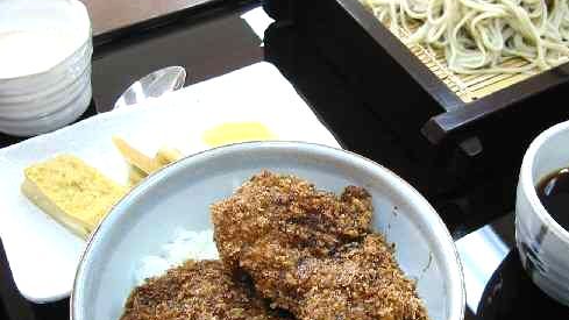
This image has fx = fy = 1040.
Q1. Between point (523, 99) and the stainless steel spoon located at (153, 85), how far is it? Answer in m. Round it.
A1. approximately 0.18m

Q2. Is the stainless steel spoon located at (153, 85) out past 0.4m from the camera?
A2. yes

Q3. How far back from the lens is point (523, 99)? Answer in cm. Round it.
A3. approximately 46cm

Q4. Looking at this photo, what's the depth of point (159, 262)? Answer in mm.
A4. approximately 400mm

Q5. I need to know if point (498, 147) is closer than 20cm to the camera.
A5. no

